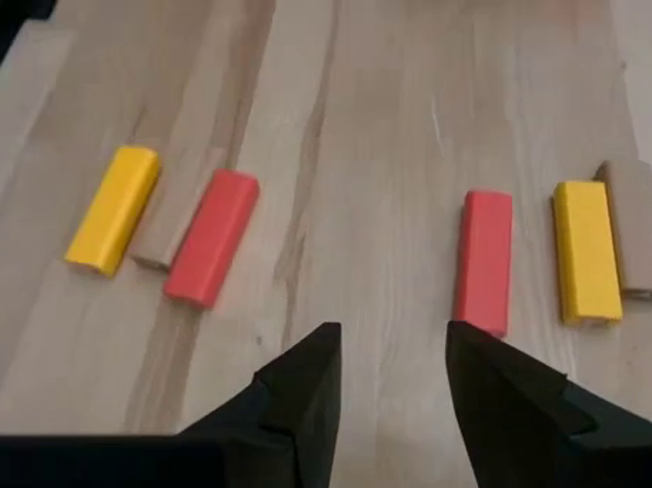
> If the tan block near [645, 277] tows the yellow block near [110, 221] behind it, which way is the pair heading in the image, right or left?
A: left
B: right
B: right
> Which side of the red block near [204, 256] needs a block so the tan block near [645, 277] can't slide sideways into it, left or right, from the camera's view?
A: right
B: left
A: right
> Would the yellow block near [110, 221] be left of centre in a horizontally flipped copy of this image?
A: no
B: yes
A: no
